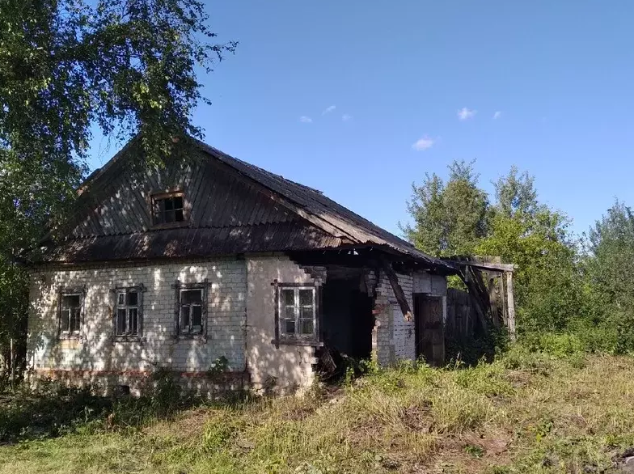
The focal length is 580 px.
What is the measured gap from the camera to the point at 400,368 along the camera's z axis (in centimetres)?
1219

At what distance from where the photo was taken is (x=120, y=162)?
14.8 metres

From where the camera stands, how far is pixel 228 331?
12.5 meters

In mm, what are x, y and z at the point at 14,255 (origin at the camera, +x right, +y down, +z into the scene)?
(-7875, 473, 15404)

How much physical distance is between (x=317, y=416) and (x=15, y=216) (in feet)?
33.1

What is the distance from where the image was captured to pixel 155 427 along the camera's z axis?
401 inches

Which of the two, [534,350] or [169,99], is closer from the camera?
[169,99]

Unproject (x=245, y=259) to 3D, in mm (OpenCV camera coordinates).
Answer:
(-1536, 479, 12541)

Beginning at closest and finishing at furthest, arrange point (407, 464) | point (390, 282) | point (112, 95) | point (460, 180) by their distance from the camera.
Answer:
point (407, 464) → point (112, 95) → point (390, 282) → point (460, 180)

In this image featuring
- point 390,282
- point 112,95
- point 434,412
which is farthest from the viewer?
point 390,282

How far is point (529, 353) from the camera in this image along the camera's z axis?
15.7 m

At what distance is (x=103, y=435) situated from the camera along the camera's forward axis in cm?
972

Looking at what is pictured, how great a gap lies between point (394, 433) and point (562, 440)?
7.22 ft

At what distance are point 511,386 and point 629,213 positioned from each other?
82.7ft

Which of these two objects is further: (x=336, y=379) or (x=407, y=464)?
(x=336, y=379)

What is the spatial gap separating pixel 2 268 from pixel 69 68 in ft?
24.8

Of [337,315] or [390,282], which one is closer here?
[390,282]

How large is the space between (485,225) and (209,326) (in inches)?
1203

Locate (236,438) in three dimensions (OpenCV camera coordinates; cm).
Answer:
(-123, 307, 891)

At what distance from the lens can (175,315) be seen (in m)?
13.2

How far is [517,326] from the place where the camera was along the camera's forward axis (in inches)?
711

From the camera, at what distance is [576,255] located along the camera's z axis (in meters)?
29.3

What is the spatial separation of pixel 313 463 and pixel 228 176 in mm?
7662
